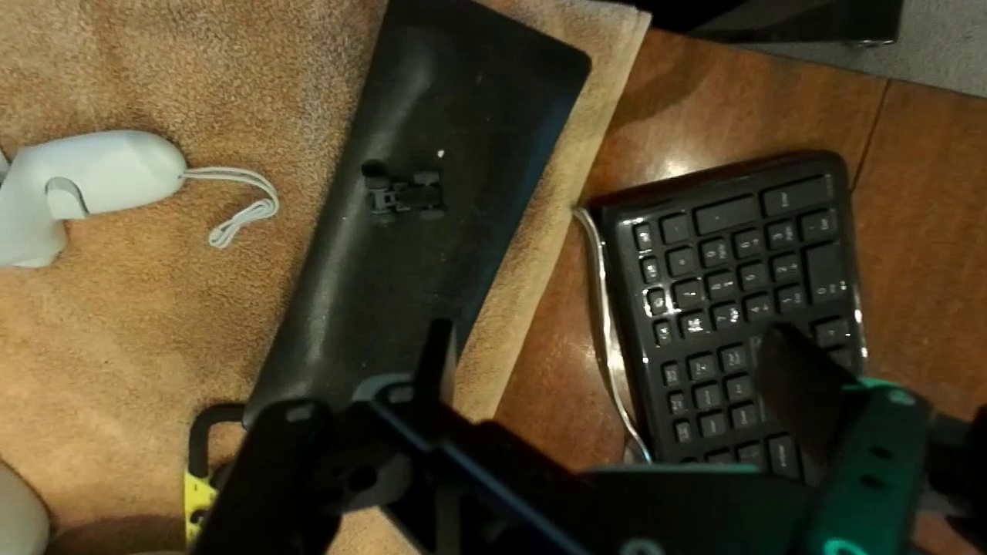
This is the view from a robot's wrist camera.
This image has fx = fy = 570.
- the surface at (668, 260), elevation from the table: 22 mm
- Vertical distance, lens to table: 325 mm
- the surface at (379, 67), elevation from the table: 19 mm
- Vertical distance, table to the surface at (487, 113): 16 mm
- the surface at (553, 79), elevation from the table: 19 mm
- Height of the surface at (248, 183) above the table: 18 mm
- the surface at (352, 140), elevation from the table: 18 mm
